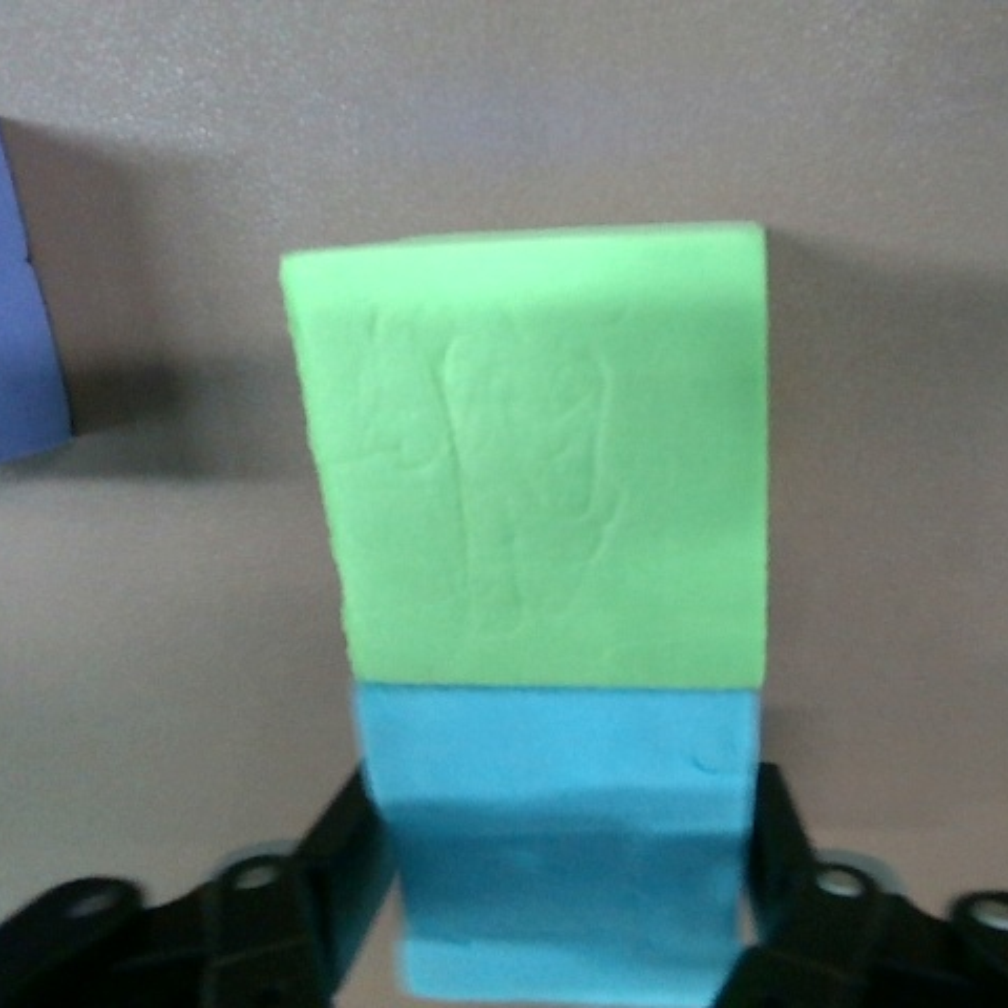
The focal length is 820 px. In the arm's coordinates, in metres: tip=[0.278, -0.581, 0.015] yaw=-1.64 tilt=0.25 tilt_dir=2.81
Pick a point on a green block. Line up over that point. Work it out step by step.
Green block: at (532, 452)
Going straight down, the gripper lands at: (570, 820)
Gap right in the picture ≈ 0.003 m
Gap up in the picture ≈ 0.086 m
Picture right, in the arm's axes = (cos(yaw), sin(yaw)) = (cos(-1.64), sin(-1.64)) = (-0.069, -0.998)
Picture up, in the arm's axes = (-sin(yaw), cos(yaw)) = (0.998, -0.069)
Move = gap right · picture right + gap up · picture up = 0.003 · (-0.069, -0.998) + 0.086 · (0.998, -0.069) = (0.086, -0.009) m
Goal = tip + move = (0.278, -0.581) + (0.086, -0.009) = (0.364, -0.590) m
Distance to move = √(0.086² + (-0.009)²) = 0.086 m
Lined up before moving (within 0.02 m)? 0.086 ≥ 0.02, so no
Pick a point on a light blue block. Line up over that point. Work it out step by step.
Light blue block: at (553, 841)
Going straight down, the gripper lands at: (570, 820)
Gap right in the picture ≈ 0.002 m
Gap up in the picture ≈ 0.025 m (as if seen from straight overhead; perspective puts the point's pixel below the landing spot)
Picture right, in the arm's axes = (cos(yaw), sin(yaw)) = (cos(-1.64), sin(-1.64)) = (-0.069, -0.998)
Picture up, in the arm's axes = (-sin(yaw), cos(yaw)) = (0.998, -0.069)
Move = gap right · picture right + gap up · picture up = 0.002 · (-0.069, -0.998) + 0.025 · (0.998, -0.069) = (0.025, -0.004) m
Goal = tip + move = (0.278, -0.581) + (0.025, -0.004) = (0.303, -0.585) m
Distance to move = √(0.025² + (-0.004)²) = 0.025 m
Lined up before moving (within 0.02 m)? 0.025 ≥ 0.02, so no
